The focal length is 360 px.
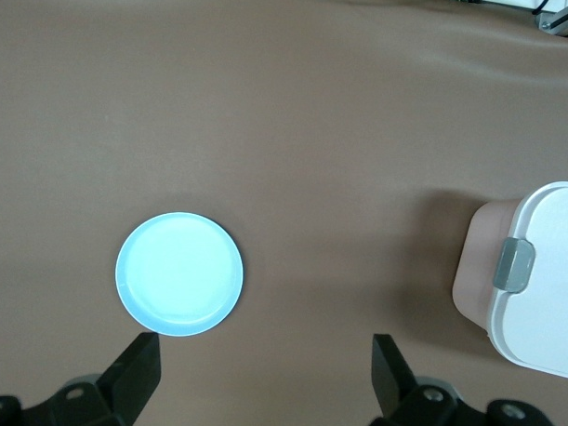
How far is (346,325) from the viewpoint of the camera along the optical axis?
22.60 inches

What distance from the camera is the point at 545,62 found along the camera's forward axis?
23.02 inches

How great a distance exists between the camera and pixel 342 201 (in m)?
0.568

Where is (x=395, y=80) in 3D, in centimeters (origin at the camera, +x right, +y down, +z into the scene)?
(17.7, -20.9, 56.8)

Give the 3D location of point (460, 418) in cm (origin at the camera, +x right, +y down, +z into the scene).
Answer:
(4.9, 5.7, 9.9)

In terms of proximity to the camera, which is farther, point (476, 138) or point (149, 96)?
point (476, 138)

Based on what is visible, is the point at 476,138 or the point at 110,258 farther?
the point at 476,138

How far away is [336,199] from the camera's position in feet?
1.860

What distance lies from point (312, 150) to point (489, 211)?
280mm

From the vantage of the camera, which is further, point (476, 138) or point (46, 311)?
point (476, 138)

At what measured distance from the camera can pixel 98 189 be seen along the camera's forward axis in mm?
539

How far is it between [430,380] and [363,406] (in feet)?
0.398

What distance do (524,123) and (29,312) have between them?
0.834 m

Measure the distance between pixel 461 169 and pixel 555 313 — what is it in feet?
0.811

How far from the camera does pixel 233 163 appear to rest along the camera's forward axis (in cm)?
55.3

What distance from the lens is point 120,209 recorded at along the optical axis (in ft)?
1.780

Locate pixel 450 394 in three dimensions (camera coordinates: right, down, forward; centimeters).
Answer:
(5.0, 5.4, 10.5)

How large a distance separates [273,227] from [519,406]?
0.474m

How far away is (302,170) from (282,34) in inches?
8.26

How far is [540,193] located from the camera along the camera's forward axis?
17.20 inches

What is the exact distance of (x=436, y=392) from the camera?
0.103m
